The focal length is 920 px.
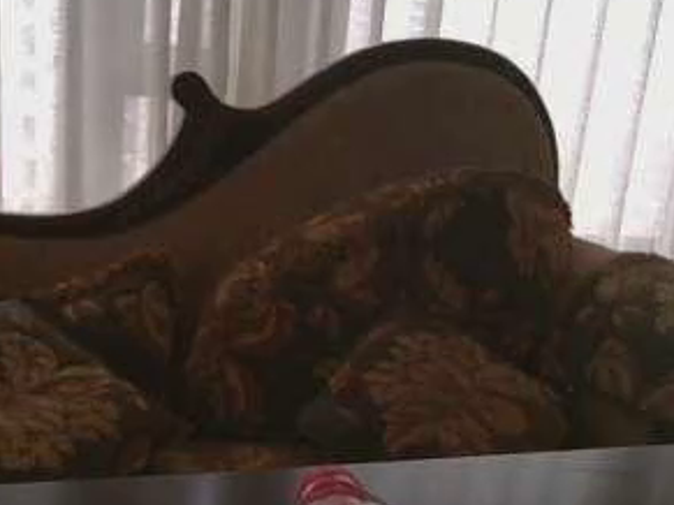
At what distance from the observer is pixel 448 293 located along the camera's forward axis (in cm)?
155.3

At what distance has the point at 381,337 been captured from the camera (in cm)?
146.6

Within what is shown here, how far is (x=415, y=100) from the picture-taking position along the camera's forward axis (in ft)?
5.65

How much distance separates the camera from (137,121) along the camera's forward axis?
216.2cm

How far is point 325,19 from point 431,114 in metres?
0.69

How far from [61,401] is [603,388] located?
85.5 cm

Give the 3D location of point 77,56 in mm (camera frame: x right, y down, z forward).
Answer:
(-570, -425, 2072)

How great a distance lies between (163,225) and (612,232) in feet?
5.12

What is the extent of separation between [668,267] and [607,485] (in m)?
1.17

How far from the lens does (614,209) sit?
272.3cm

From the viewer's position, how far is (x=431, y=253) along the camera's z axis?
5.076ft

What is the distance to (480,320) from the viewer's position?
61.62 inches

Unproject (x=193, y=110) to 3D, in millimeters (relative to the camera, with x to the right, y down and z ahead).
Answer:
(-251, -244, 1640)

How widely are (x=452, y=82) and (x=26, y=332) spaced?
0.90 m

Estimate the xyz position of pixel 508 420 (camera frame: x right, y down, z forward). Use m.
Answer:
(0.260, 0.255, 1.369)

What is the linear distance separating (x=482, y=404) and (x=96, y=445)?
0.58 meters

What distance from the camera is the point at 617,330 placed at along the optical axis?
151.0 centimetres

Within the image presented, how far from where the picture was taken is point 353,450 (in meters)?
1.31
